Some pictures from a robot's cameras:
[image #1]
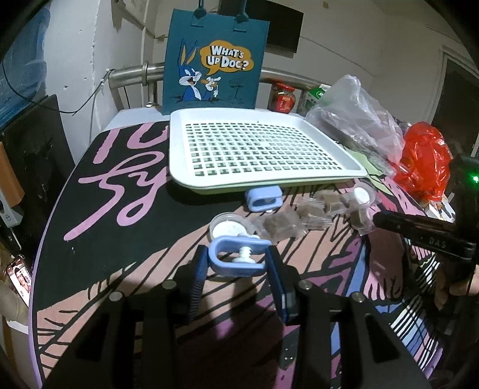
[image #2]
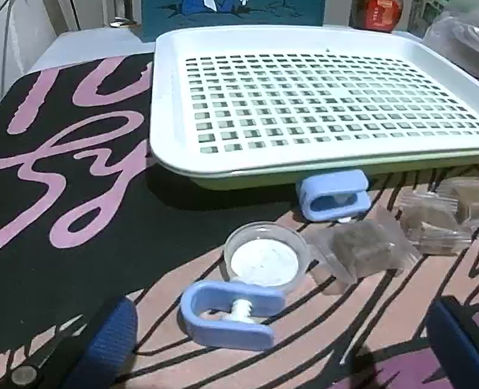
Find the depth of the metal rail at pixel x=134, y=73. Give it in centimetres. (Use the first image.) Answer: 36.4
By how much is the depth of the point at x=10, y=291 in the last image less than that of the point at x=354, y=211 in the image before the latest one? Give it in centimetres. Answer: 5.7
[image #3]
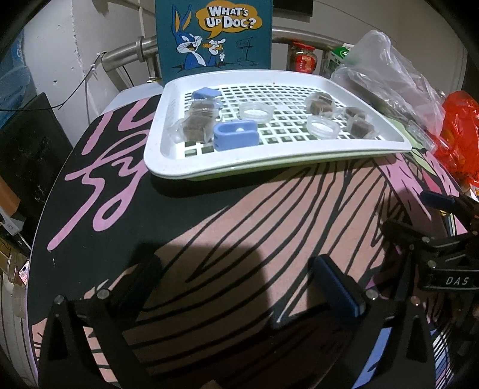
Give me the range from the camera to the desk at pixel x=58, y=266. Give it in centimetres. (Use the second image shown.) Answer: 17.7
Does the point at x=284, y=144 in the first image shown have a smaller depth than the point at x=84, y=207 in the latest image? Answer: No.
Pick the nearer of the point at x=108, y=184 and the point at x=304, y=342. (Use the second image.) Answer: point at x=304, y=342
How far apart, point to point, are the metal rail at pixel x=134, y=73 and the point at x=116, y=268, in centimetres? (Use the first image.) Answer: 51.7
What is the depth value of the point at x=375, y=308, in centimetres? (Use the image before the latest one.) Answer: 16.3
